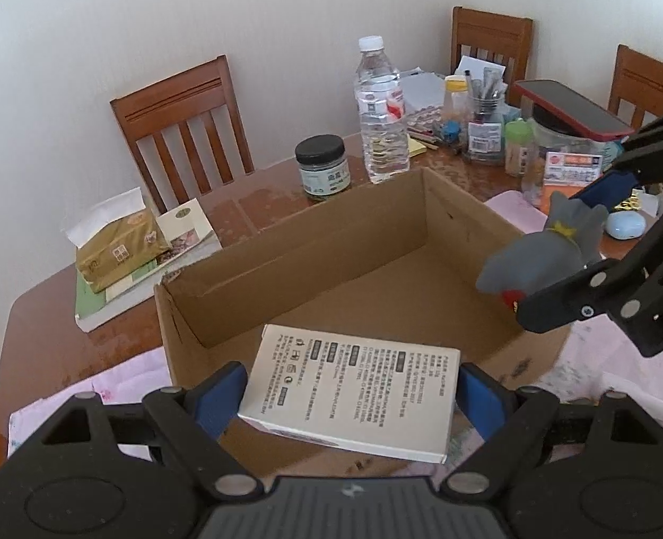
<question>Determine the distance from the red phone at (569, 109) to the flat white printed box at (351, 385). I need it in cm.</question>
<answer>About 40.9 centimeters</answer>
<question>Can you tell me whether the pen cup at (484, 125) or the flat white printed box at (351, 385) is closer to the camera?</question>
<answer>The flat white printed box</answer>
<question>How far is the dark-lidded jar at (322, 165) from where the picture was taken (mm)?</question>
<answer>About 533 millimeters</answer>
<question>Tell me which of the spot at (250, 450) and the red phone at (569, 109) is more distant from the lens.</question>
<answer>The red phone at (569, 109)</answer>
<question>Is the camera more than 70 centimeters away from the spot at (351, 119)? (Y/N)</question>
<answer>Y</answer>
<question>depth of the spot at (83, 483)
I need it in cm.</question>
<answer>About 5.2 centimeters</answer>
